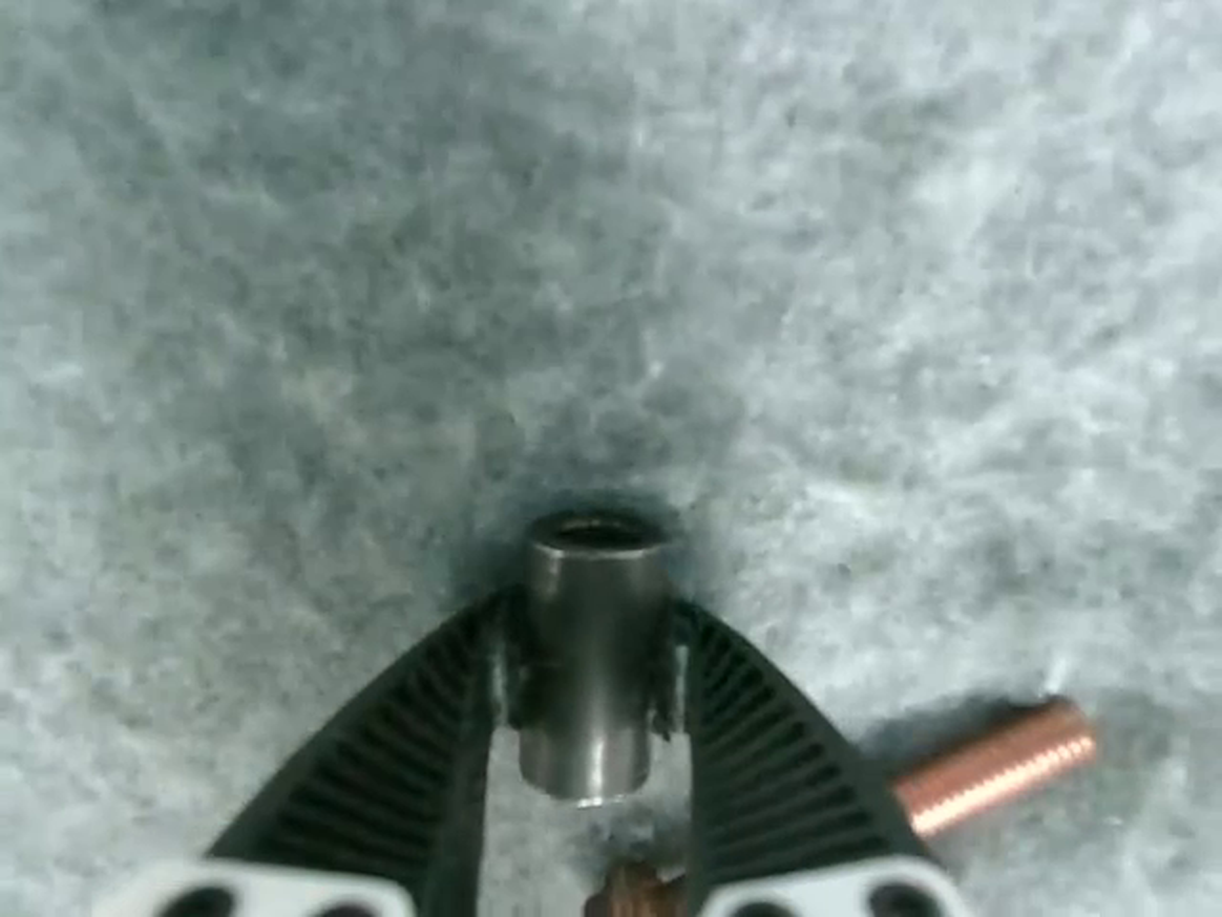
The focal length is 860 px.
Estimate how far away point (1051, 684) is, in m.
0.119
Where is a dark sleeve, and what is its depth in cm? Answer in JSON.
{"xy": [594, 669], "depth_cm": 10.8}
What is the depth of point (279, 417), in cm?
11.6
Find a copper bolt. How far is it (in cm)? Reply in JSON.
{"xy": [993, 767], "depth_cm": 12.0}
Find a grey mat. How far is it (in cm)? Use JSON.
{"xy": [289, 287], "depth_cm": 11.1}
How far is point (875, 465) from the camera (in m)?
0.112
